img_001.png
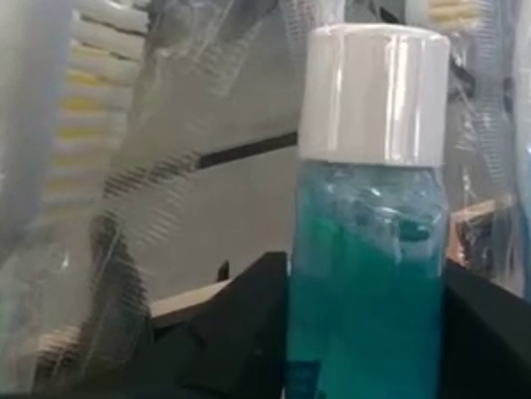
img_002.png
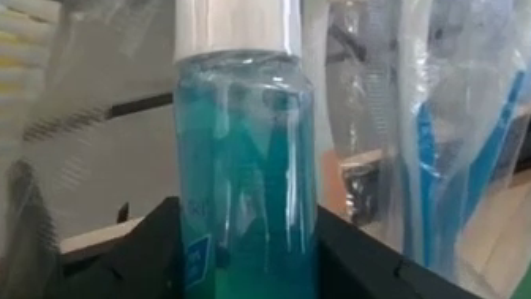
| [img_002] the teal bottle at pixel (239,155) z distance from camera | 8.3cm |
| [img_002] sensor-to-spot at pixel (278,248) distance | 8.3cm |
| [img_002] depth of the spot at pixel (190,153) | 8.5cm |
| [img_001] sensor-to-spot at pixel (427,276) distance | 8.6cm |
